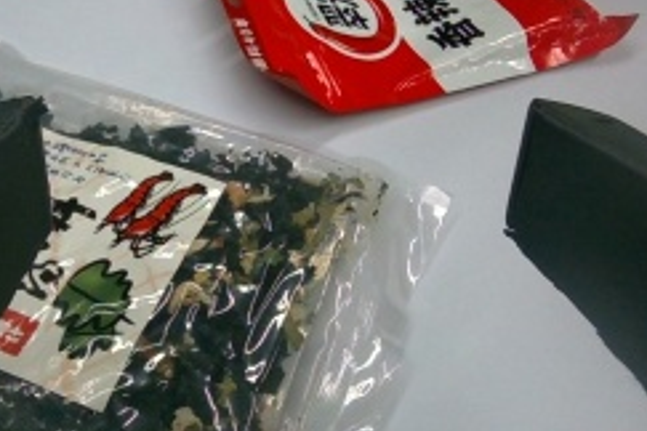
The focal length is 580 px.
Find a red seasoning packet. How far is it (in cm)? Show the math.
Location: (400, 17)
Edge pixels: (227, 13), (600, 13)
Size in the image = 600 - 227 = 373 px
True size ~ 20.8 cm
Distance from the camera = focal length * true size / size in the image = 580 * 20.8 / 373 = 32.3 cm
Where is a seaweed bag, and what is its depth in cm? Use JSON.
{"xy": [195, 349], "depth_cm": 18.8}
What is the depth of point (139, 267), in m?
0.20
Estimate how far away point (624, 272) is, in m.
0.07
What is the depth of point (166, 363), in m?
0.18
